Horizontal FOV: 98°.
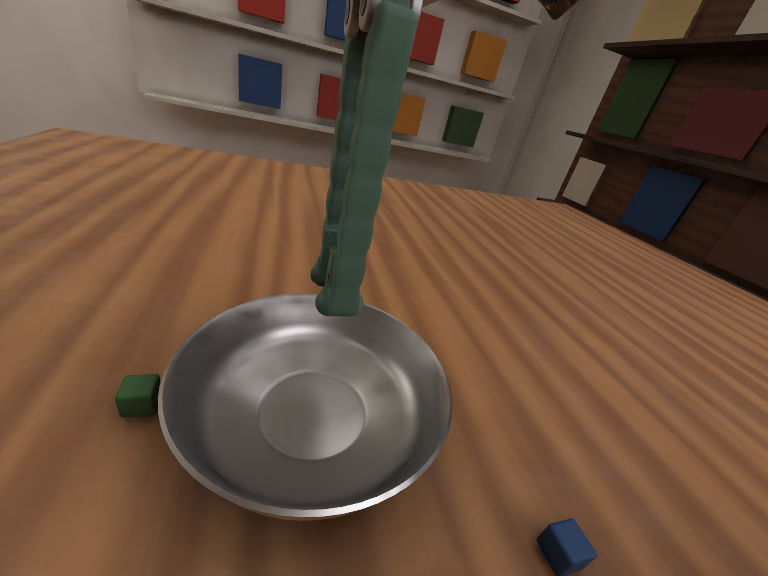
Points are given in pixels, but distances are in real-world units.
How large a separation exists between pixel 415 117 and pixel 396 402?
88.52 inches

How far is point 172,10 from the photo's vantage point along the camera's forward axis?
163.2cm

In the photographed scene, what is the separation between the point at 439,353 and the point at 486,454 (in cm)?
9.7

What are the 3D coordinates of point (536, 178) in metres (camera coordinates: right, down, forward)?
(1.173, -0.842, 2.586)

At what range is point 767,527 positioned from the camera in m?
0.220

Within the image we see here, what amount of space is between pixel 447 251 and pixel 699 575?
0.406 m

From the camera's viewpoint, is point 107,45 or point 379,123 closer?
point 379,123

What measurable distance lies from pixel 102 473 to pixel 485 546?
0.199 metres

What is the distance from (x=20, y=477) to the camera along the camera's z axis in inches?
6.30

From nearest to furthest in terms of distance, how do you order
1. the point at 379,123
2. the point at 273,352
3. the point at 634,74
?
the point at 379,123 → the point at 273,352 → the point at 634,74

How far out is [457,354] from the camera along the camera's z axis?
308 mm

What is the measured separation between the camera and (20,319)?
0.787 feet

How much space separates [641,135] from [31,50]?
3.109m

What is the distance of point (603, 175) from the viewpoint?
175.5cm

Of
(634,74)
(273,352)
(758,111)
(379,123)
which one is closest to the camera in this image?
(379,123)

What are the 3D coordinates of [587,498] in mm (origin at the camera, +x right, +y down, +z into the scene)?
(128, 132, 211)

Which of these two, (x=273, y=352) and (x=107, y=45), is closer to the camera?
(x=273, y=352)

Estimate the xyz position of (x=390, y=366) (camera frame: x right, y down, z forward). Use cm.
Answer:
(0.5, 5.8, 25.0)

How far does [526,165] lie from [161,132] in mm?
2597

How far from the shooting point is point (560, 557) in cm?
16.7

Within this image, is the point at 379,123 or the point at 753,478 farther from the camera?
the point at 753,478

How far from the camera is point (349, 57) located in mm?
163

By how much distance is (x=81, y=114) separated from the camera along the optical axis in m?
1.950
